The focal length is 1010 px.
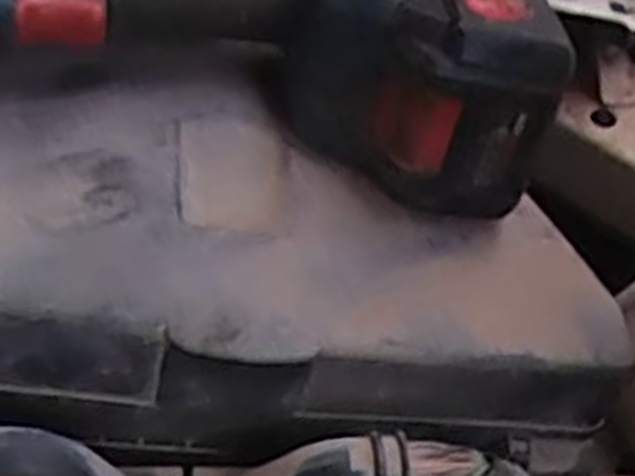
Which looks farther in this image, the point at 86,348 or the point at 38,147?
the point at 38,147

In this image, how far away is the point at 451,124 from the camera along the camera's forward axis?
329 millimetres

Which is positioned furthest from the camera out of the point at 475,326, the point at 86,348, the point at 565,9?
the point at 565,9

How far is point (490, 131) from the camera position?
332mm

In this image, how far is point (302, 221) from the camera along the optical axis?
1.136 ft

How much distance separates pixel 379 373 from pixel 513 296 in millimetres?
58

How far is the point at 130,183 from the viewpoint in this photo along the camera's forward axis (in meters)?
0.330

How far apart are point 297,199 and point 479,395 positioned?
0.092 meters

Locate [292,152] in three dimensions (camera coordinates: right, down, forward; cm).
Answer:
(-0.9, -3.0, 36.5)

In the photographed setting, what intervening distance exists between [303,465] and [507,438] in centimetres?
9.0

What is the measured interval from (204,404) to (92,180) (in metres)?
0.080

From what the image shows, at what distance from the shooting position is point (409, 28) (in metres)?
0.326

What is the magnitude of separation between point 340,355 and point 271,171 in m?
0.080

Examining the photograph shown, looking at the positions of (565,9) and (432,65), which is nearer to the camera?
(432,65)

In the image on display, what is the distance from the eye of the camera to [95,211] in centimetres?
32.0

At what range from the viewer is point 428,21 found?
324mm

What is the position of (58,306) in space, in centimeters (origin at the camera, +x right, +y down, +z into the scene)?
(-7.3, 2.0, 29.1)

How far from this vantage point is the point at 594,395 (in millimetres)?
345

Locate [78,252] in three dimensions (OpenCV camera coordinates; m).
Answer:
(-0.072, 0.005, 0.309)

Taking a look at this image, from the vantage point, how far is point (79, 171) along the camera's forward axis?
1.085ft

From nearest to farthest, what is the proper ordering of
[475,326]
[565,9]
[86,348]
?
[86,348] → [475,326] → [565,9]

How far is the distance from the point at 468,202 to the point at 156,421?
0.426 ft
